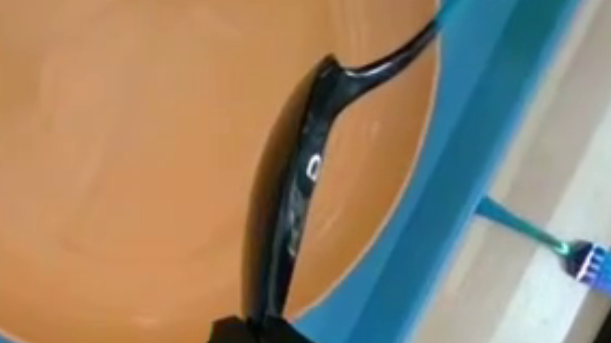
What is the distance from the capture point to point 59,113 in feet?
0.89

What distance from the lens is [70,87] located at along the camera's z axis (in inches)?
10.71

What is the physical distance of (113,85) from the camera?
0.28 meters

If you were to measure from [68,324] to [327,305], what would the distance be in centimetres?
15.2

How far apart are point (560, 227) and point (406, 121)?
17.9 cm

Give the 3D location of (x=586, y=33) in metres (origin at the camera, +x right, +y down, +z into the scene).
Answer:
(0.156, -0.077, 0.448)

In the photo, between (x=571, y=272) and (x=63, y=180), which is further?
(x=571, y=272)

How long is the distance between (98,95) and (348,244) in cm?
13.8

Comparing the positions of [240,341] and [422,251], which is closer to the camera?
[240,341]

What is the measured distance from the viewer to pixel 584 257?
19.20 inches

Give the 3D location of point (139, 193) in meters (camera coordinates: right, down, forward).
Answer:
(-0.072, 0.009, 0.297)

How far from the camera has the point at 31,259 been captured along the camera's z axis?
0.27 metres

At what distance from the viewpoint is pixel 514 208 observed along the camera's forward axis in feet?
1.47

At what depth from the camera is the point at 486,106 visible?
15.79 inches

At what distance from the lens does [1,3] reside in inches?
9.82

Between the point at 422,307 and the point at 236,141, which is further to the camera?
the point at 422,307

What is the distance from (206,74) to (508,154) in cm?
20.5
